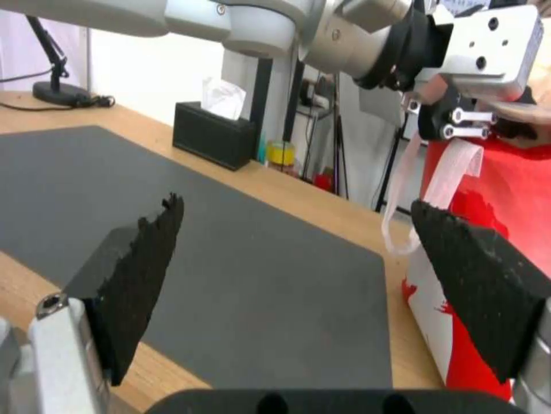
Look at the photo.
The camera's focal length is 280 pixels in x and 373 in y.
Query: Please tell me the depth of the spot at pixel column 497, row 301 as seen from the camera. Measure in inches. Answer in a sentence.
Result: The estimated depth of the spot at pixel column 497, row 301 from the camera is 3.3 in.
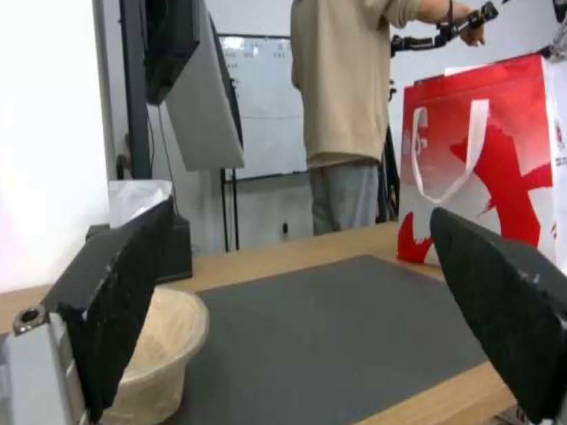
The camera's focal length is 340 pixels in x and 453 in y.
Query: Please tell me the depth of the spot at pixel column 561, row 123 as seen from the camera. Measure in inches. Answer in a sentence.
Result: The estimated depth of the spot at pixel column 561, row 123 from the camera is 22.2 in.
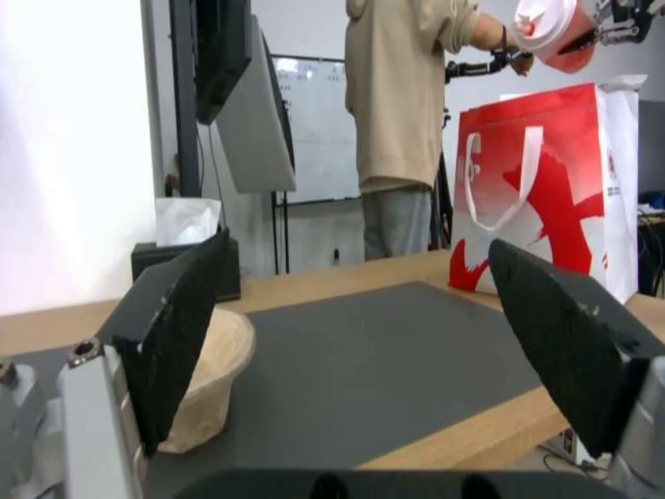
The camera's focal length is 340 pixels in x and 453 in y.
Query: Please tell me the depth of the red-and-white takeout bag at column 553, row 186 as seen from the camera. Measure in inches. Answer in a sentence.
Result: The estimated depth of the red-and-white takeout bag at column 553, row 186 from the camera is 21.1 in.
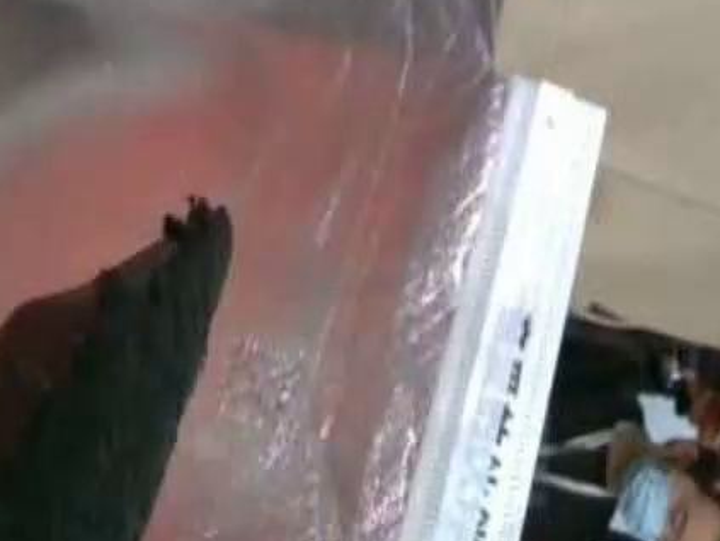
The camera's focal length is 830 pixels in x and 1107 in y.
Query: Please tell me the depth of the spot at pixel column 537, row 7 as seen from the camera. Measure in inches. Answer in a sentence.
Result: The estimated depth of the spot at pixel column 537, row 7 from the camera is 29.8 in.
